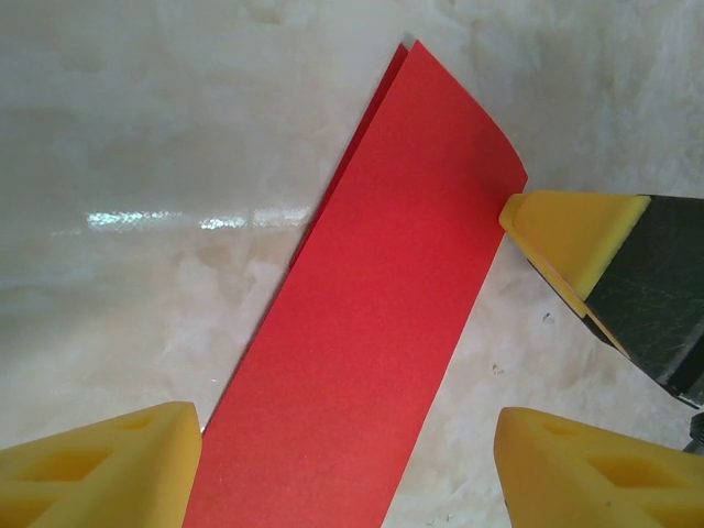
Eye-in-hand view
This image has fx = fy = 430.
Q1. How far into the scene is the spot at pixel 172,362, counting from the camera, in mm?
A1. Roughly 132 mm from the viewpoint.

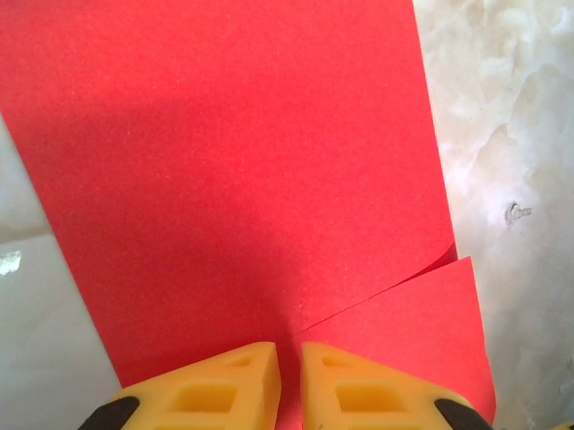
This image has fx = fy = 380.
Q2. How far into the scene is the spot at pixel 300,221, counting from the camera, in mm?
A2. Roughly 96 mm from the viewpoint.

